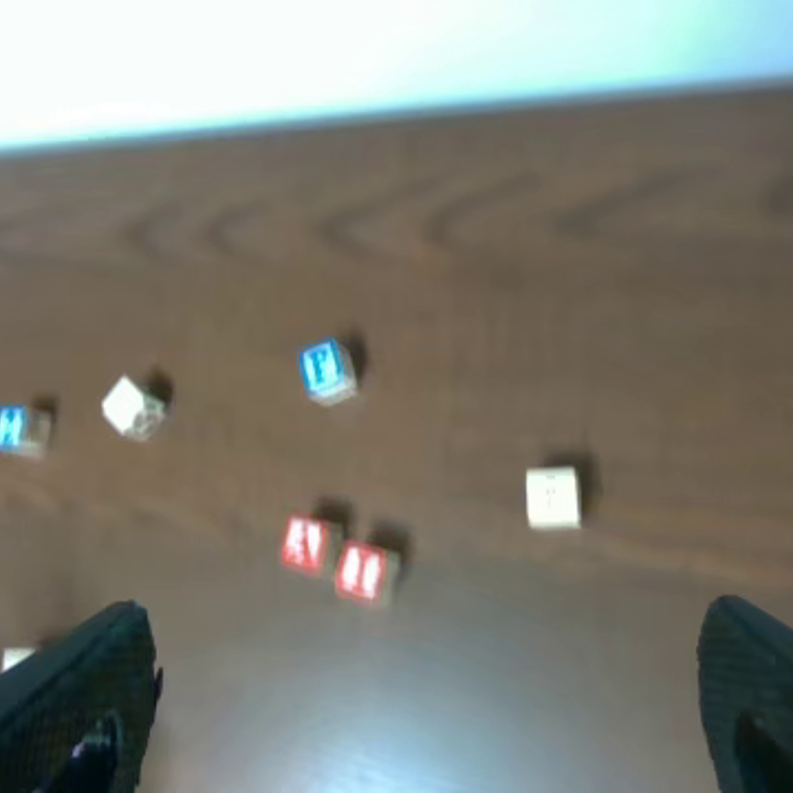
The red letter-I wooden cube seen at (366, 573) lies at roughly 46.9 centimetres from the camera.
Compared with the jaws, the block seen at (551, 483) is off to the right.
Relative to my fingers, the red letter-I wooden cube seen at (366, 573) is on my left.
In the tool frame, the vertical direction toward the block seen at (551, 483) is down.
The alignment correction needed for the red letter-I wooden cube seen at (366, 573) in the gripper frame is 3.5 centimetres to the left and 23.1 centimetres down.
